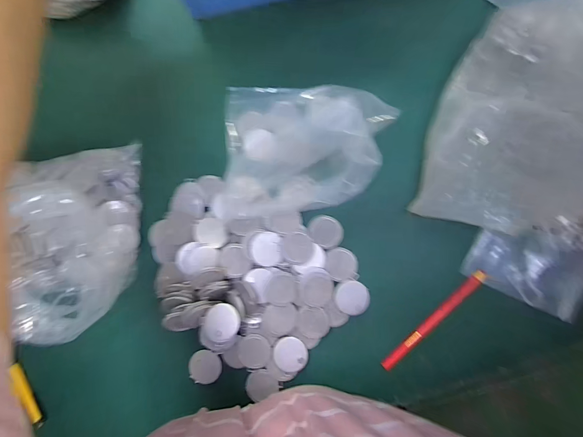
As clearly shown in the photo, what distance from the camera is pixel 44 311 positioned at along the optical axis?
0.35m

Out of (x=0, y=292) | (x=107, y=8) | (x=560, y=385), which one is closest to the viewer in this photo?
(x=0, y=292)

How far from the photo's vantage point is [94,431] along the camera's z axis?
1.256 ft

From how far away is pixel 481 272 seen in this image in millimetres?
340

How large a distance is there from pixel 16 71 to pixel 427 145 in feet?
1.21

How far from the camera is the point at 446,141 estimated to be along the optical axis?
33.3 cm

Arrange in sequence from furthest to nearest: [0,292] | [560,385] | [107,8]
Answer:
[107,8] > [560,385] > [0,292]

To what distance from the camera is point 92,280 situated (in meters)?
0.37

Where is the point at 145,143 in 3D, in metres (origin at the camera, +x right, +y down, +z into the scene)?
(-0.202, -0.103, 0.402)

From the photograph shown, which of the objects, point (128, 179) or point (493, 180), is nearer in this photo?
point (493, 180)

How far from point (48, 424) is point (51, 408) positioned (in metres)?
0.02

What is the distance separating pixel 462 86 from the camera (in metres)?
0.34

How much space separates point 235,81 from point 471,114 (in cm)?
30.9

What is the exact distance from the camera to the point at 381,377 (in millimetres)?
348

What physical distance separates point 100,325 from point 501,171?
1.776ft

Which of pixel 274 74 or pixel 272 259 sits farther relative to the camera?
pixel 274 74

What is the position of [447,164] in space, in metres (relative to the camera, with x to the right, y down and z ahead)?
(0.177, -0.062, 0.336)

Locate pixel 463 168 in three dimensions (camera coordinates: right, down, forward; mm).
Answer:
(193, -56, 331)

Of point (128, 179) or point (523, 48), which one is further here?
point (128, 179)

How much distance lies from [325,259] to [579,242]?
27.6 centimetres

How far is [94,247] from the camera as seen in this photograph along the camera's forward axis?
14.23 inches

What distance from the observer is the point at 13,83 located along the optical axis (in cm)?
18.0

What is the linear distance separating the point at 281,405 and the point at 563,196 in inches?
14.66
